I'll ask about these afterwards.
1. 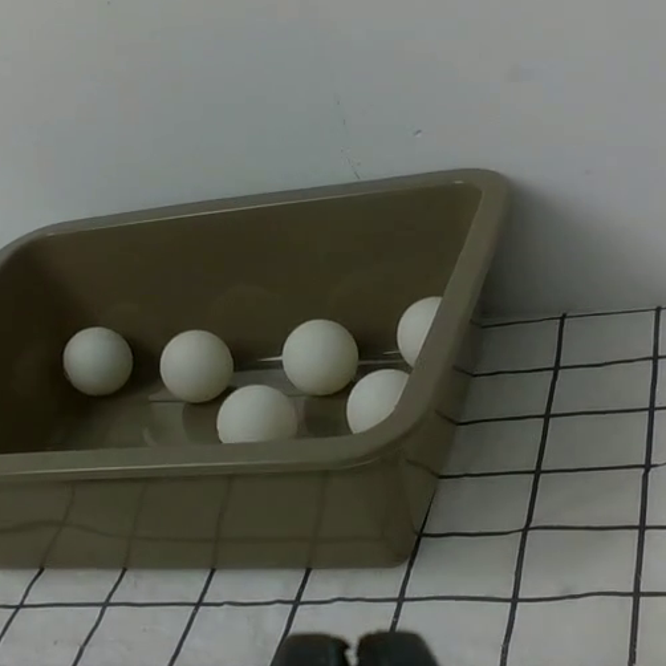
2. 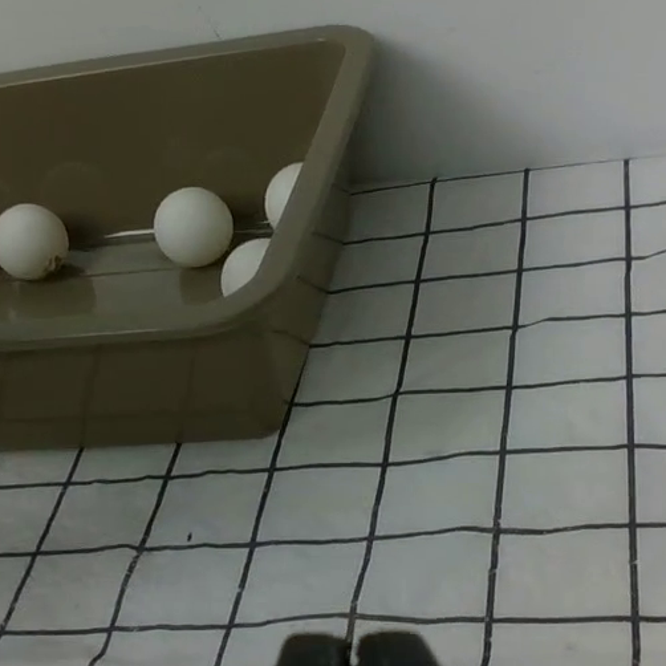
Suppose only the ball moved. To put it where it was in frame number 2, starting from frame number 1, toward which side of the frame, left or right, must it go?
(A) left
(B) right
(A)
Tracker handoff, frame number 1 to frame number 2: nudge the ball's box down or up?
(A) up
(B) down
(A)
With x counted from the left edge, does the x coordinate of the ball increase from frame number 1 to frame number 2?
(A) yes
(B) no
(B)
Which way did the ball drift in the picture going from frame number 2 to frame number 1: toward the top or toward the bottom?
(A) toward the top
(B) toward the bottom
(B)
